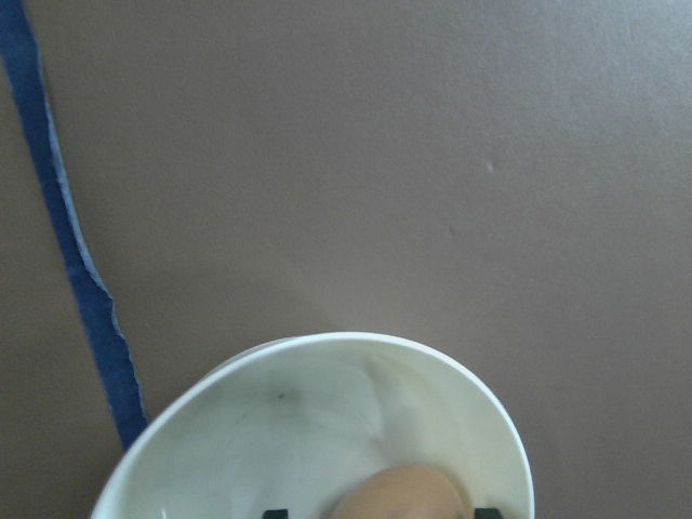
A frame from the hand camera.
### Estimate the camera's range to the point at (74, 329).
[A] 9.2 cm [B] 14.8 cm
B

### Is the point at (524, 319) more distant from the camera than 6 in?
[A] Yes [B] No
A

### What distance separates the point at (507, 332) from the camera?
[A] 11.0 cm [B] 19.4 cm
B

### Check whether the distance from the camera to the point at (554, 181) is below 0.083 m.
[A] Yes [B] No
B

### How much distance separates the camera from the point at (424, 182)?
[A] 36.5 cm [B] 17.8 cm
B

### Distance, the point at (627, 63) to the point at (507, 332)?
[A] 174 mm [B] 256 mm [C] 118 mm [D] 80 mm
C

